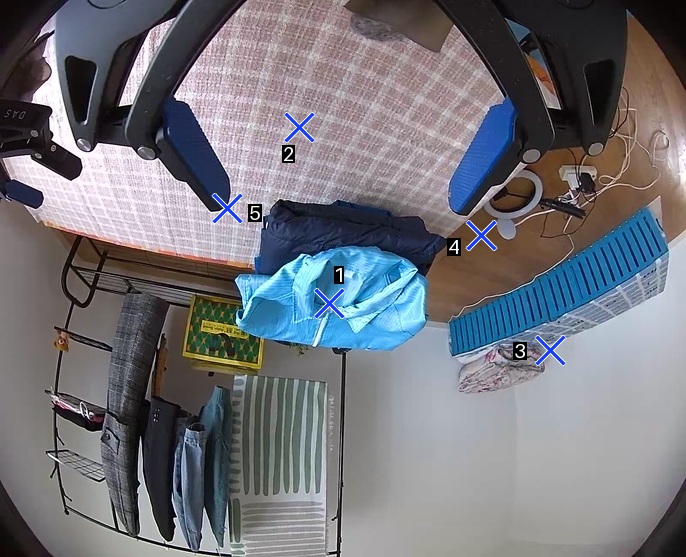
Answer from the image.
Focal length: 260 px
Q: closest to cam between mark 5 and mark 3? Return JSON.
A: {"result": "mark 5"}
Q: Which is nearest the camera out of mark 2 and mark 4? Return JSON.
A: {"result": "mark 2"}
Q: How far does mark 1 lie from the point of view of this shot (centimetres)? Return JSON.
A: {"result_cm": 44.0}
